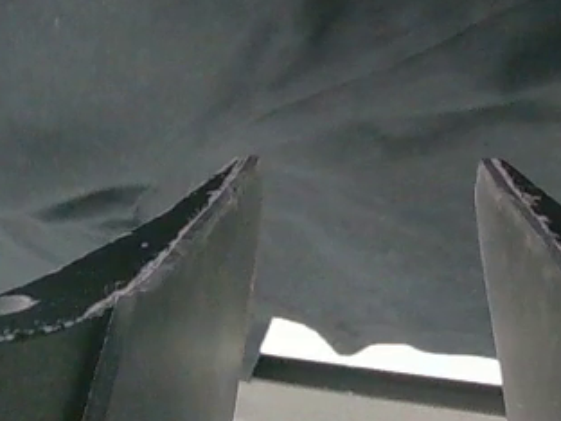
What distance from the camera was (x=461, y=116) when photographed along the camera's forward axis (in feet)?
0.66

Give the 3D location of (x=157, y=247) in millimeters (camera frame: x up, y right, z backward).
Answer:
(-5, -17, -103)

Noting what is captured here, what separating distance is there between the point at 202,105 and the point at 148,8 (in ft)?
0.12

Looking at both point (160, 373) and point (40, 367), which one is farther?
point (160, 373)

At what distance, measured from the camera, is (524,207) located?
0.11 m

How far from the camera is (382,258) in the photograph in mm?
265

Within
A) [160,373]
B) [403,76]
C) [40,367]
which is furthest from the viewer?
[403,76]

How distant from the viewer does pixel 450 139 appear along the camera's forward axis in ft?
0.69

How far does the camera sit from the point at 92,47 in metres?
0.22

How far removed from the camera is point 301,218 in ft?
0.86

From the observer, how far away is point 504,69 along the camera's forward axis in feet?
0.56

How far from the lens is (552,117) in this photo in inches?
7.40

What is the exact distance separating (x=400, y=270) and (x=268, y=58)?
0.351ft

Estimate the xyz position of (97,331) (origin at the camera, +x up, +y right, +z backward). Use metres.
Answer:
(-0.012, -0.019, -0.077)

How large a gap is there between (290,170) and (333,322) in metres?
0.11

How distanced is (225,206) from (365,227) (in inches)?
5.31

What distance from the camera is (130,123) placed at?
0.24 metres

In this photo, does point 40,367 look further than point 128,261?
No

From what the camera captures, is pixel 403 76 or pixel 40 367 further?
pixel 403 76

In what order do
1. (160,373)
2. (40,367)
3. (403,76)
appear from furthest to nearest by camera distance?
(403,76)
(160,373)
(40,367)

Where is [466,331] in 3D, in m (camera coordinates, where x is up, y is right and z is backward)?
(-0.050, 0.078, -0.291)

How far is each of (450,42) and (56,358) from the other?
13.9 centimetres

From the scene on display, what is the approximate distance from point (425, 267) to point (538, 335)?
159 mm
